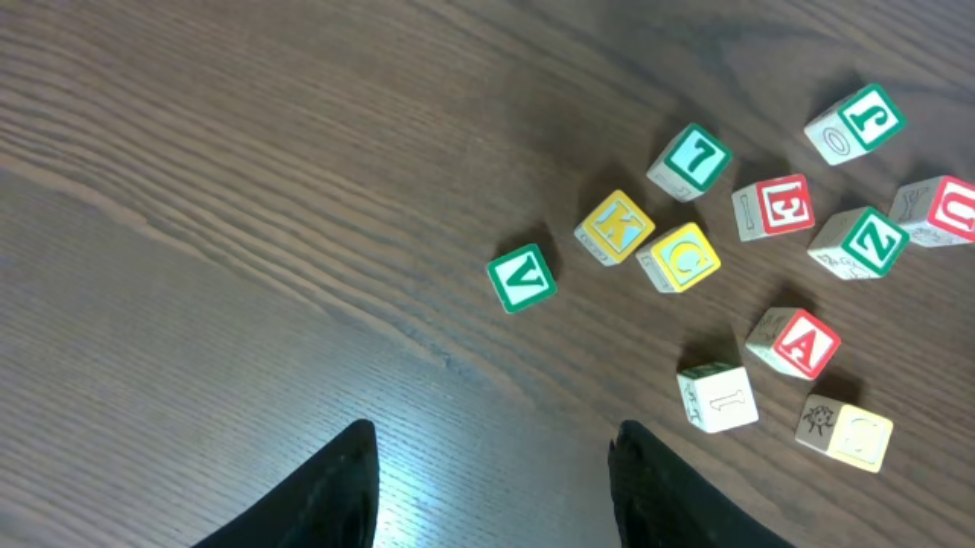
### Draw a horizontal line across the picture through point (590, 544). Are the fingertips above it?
Yes.

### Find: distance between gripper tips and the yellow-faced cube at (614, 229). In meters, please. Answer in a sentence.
From the fingertips, the distance to the yellow-faced cube at (614, 229) comes to 0.197 m.

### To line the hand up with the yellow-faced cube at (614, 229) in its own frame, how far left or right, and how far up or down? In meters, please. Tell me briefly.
Go 0.068 m right and 0.025 m down.

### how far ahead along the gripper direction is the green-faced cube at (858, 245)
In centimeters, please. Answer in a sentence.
In the gripper's forward direction, the gap from the tips to the green-faced cube at (858, 245) measures 18.1 cm.

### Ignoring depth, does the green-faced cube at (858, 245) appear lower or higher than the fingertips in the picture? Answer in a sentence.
In the picture, the green-faced cube at (858, 245) appears higher than the fingertips.

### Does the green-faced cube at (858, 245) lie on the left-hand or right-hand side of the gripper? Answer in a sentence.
In this image, the green-faced cube at (858, 245) sits on the gripper's right.

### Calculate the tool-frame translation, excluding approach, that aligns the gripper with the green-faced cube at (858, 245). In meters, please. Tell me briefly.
The gripper should go 0.204 m right and 0.033 m down.

